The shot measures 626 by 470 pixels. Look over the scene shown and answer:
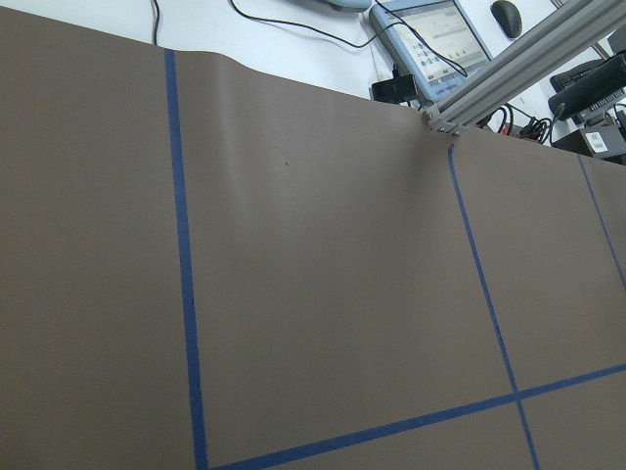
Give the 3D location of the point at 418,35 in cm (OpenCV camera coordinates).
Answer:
(20.1, -38.8, 87.5)

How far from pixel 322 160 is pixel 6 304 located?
1.099 feet

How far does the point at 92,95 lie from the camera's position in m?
0.404

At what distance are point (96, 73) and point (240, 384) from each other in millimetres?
306

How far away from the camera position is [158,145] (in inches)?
16.63

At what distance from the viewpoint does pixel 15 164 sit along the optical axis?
13.84 inches

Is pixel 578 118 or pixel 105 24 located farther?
pixel 578 118

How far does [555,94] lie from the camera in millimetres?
1187

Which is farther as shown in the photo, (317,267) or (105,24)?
(105,24)

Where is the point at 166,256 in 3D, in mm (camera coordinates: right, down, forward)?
(-126, 16, 390)

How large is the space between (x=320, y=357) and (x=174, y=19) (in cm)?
48.6

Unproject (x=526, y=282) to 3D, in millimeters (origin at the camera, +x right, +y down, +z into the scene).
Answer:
(308, 65, 657)

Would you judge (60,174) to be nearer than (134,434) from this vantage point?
No

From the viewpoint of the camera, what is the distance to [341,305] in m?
0.470

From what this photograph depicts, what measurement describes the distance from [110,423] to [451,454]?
1.122 feet

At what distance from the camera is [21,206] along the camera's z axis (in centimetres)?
34.4

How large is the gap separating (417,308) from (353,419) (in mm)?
153

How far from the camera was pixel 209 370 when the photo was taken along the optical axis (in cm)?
37.6

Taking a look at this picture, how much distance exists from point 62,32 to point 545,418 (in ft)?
2.254

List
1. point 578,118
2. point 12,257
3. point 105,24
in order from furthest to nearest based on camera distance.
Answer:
point 578,118, point 105,24, point 12,257

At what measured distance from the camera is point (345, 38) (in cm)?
79.5

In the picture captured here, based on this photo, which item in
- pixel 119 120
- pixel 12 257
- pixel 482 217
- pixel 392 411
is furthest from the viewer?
pixel 482 217

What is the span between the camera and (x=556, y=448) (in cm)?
56.7
